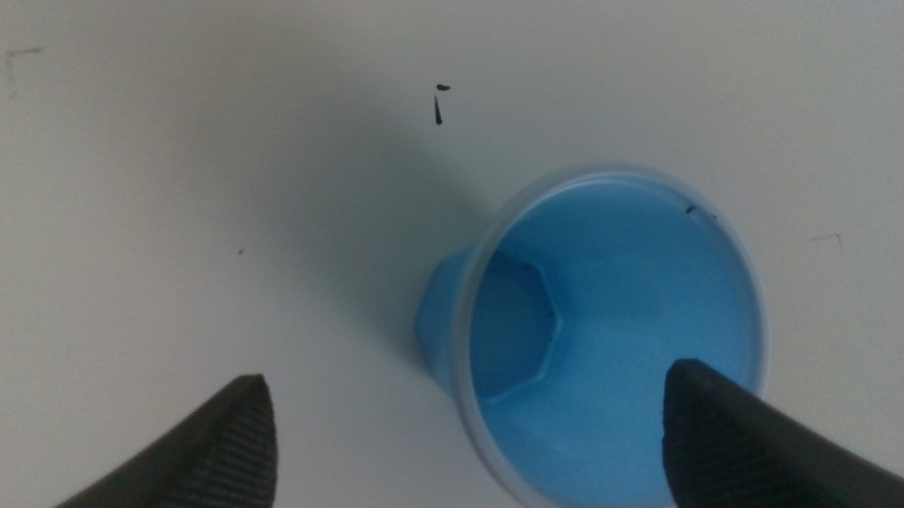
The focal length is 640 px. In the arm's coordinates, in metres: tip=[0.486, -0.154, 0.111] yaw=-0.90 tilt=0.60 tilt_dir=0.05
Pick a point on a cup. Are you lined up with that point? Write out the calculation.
Cup: pixel (620, 332)
Where the gripper would land, going straight down: (375, 388)
Gap right in the image ≈ 0.062 m
Gap up in the image ≈ 0.015 m
Image right, in the arm's axes = (cos(yaw), sin(yaw)) = (cos(-0.90), sin(-0.90)) = (0.622, -0.783)
Image up, in the arm's axes = (-sin(yaw), cos(yaw)) = (0.783, 0.622)
Move = gap right · image right + gap up · image up = 0.062 · (0.622, -0.783) + 0.015 · (0.783, 0.622) = (0.050, -0.039) m
Goal = tip + move = (0.486, -0.154) + (0.050, -0.039) = (0.536, -0.193) m
Distance to move = √(0.050² + (-0.039)²) = 0.063 m
Lined up (within 0.02 m)? 0.063 ≥ 0.02, so no
